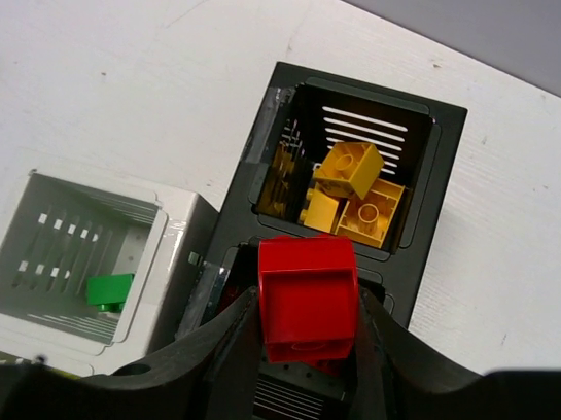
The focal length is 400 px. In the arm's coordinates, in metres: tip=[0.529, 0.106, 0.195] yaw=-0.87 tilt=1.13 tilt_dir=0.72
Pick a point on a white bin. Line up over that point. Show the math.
White bin: at (78, 221)
Where the gripper would land: (310, 297)
Error right in the picture ≈ -0.158 m
Error up in the picture ≈ 0.060 m
Picture right, in the arm's axes = (cos(yaw), sin(yaw)) = (cos(-0.87), sin(-0.87)) = (0.645, -0.764)
Picture up, in the arm's axes = (-sin(yaw), cos(yaw)) = (0.764, 0.645)
Move = error right × picture right + error up × picture up = -0.158 × (0.645, -0.764) + 0.060 × (0.764, 0.645) = (-0.056, 0.159) m
Goal = tip + move = (0.529, 0.106) + (-0.056, 0.159) = (0.473, 0.265) m
Distance to move = √((-0.056)² + 0.159²) = 0.169 m
Lined up before moving (within 0.02 m)? 0.169 ≥ 0.02, so no
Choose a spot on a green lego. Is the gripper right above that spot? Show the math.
Green lego: at (106, 290)
Where the gripper would land: (310, 297)
Error right in the picture ≈ -0.149 m
Error up in the picture ≈ 0.020 m
Picture right, in the arm's axes = (cos(yaw), sin(yaw)) = (cos(-0.87), sin(-0.87)) = (0.645, -0.764)
Picture up, in the arm's axes = (-sin(yaw), cos(yaw)) = (0.764, 0.645)
Move = error right × picture right + error up × picture up = -0.149 × (0.645, -0.764) + 0.020 × (0.764, 0.645) = (-0.081, 0.127) m
Goal = tip + move = (0.529, 0.106) + (-0.081, 0.127) = (0.448, 0.233) m
Distance to move = √((-0.081)² + 0.127²) = 0.151 m
Lined up (within 0.02 m)? 0.151 ≥ 0.02, so no
